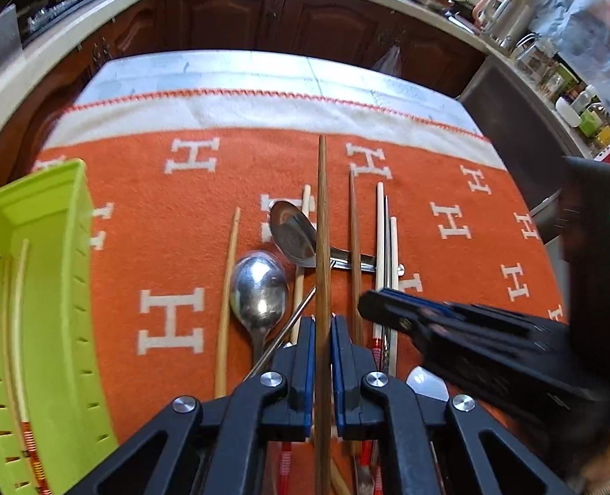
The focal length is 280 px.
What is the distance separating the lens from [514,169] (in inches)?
26.51

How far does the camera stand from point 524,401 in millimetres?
61

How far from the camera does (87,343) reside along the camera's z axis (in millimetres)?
132

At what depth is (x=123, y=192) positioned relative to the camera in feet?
0.65

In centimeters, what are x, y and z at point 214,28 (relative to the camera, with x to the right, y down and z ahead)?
(-28.3, -66.7, 62.3)

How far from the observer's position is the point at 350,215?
237mm

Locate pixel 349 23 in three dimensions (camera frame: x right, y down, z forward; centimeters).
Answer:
(12.9, -70.6, 65.9)

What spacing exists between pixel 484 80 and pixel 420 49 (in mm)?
266

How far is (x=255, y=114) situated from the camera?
273 mm

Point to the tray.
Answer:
[53,293]

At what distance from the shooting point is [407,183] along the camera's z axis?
27.7 cm

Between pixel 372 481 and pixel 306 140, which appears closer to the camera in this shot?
pixel 372 481

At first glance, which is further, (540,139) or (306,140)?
(540,139)

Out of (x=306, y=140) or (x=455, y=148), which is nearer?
(x=306, y=140)

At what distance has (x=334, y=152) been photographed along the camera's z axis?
27.1cm

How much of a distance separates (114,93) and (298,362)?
381 millimetres

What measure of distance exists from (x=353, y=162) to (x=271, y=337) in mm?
187

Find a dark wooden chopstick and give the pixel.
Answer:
[322,238]

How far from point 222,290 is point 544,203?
830mm

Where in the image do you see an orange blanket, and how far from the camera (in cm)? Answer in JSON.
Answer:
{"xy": [173, 220], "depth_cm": 19.9}
